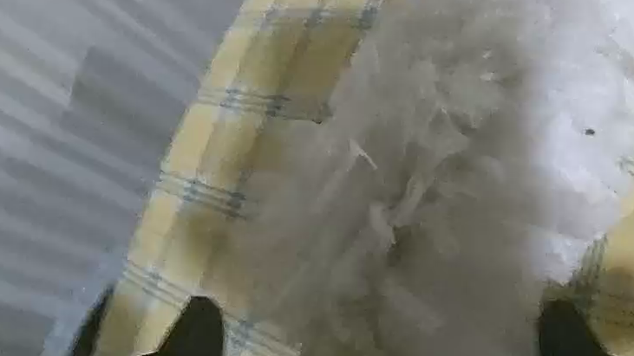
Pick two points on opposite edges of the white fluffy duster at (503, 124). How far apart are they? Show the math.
Actual size ≈ 8.0 cm
Edge pixels: (363, 39), (620, 195)
Size in the image = sqrt((620 - 363)^2 + (195 - 39)^2) = 301 px
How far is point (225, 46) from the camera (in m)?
0.264
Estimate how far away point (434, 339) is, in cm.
11.7
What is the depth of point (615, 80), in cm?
12.5
